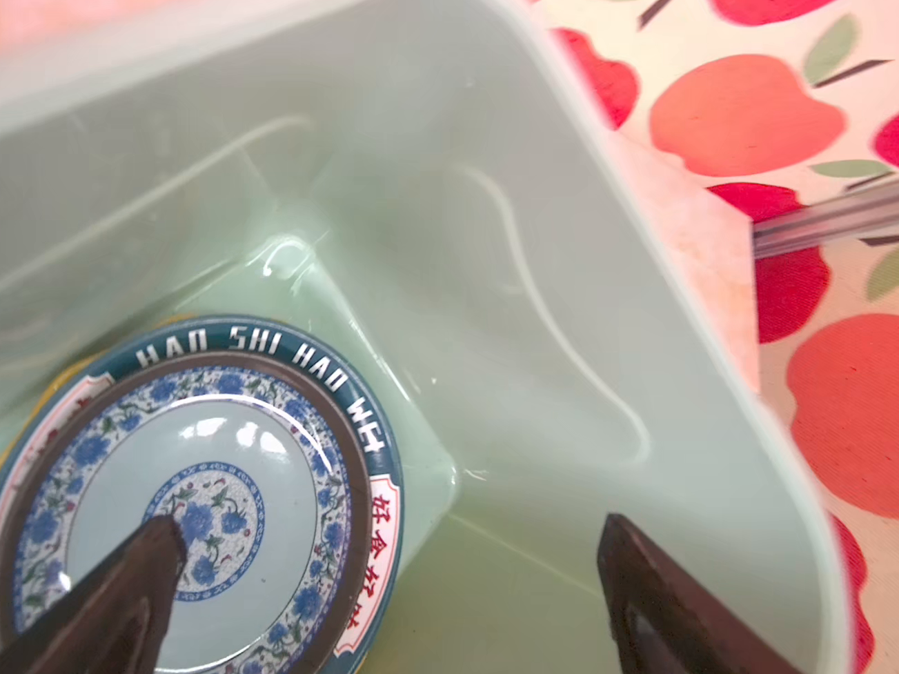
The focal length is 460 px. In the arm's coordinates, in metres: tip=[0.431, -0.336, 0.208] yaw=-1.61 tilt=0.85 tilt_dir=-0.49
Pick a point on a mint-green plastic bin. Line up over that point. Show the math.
Mint-green plastic bin: at (237, 116)
Going straight down, the gripper lands at: (241, 466)
Error right in the image ≈ -0.034 m
Error up in the image ≈ 0.094 m
Image right, in the arm's axes = (cos(yaw), sin(yaw)) = (cos(-1.61), sin(-1.61)) = (-0.039, -0.999)
Image up, in the arm's axes = (-sin(yaw), cos(yaw)) = (0.999, -0.039)
Move = error right * image right + error up * image up = -0.034 * (-0.039, -0.999) + 0.094 * (0.999, -0.039) = (0.095, 0.030) m
Goal = tip + move = (0.431, -0.336) + (0.095, 0.030) = (0.526, -0.306) m
Length of the move = sqrt(0.095^2 + 0.030^2) = 0.100 m
Already lined up (within 0.02 m)? 0.100 >= 0.02, so no
